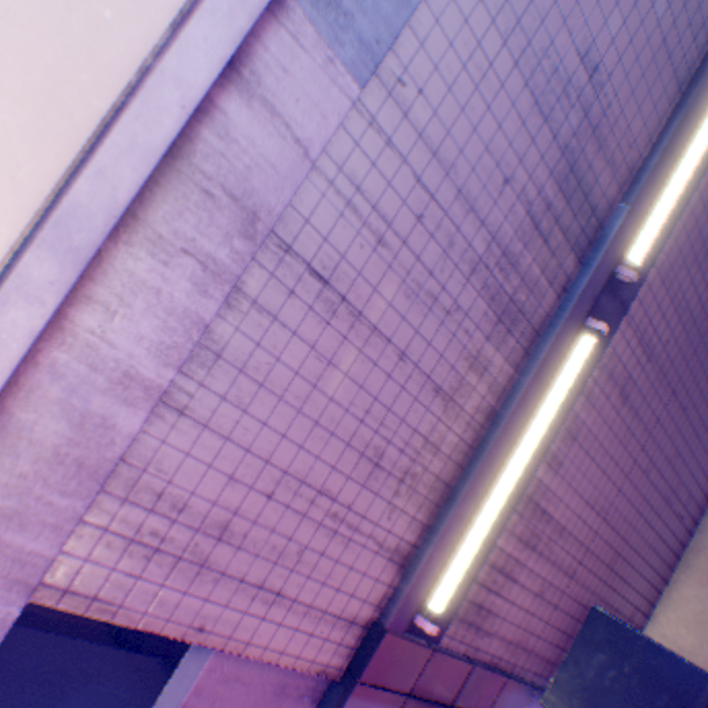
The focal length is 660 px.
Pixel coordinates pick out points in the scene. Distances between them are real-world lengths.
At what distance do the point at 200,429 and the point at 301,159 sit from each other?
1205 mm

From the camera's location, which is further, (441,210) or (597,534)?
(597,534)

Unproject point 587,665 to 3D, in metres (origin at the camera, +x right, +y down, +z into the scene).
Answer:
(1.81, 2.45, 5.39)

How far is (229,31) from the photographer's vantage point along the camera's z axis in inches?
88.7

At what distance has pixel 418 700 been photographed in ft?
14.4

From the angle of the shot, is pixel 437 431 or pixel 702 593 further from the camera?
pixel 702 593

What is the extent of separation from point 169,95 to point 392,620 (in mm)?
3136

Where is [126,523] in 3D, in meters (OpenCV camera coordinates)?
(-0.94, 0.70, 2.65)

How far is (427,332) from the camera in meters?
3.56

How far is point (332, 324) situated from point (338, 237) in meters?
0.41

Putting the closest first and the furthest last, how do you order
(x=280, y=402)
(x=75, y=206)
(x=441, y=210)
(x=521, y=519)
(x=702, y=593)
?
(x=75, y=206), (x=280, y=402), (x=441, y=210), (x=521, y=519), (x=702, y=593)

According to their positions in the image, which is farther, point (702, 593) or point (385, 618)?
point (702, 593)

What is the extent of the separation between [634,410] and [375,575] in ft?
9.33

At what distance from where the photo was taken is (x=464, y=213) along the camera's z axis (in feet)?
11.4

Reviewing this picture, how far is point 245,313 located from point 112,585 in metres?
1.26

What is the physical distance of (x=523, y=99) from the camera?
3.55 meters

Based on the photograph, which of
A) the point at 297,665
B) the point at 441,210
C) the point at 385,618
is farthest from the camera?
the point at 385,618

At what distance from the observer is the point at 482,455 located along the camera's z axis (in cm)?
413

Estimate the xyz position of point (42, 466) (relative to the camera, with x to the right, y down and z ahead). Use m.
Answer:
(-1.14, 0.41, 2.32)

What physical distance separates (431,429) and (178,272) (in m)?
1.90

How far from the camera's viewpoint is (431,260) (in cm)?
342

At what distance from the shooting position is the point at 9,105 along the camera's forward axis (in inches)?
76.4

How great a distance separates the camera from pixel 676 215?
501cm
